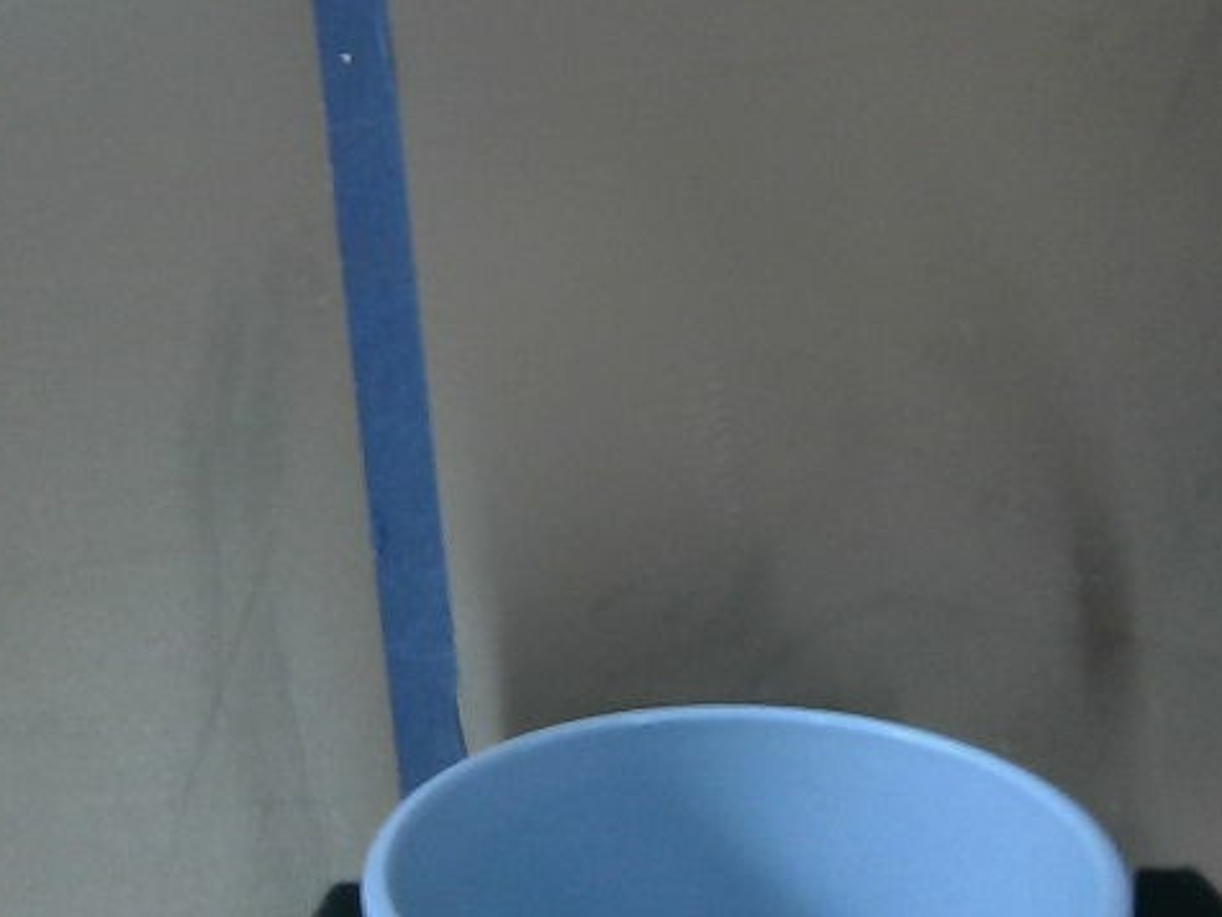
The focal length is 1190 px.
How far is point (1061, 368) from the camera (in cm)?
16.2
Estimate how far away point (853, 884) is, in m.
0.15
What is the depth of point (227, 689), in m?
0.17
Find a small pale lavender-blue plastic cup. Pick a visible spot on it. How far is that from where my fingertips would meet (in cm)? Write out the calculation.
Where the fingertips would meet: pixel (756, 901), depth ≈ 16.0 cm
Small pale lavender-blue plastic cup: pixel (671, 892), depth ≈ 15.0 cm
Ahead = object depth - fingertip depth = 15.0 - 16.0 = -1.0 cm
Right of the fingertips ≈ -1.2 cm
Down from the fingertips ≈ -0.5 cm
Distance = √(ahead² + right² + down²) = √((-1.0)² + (-1.2)² + (-0.5)²) = 1.6 cm
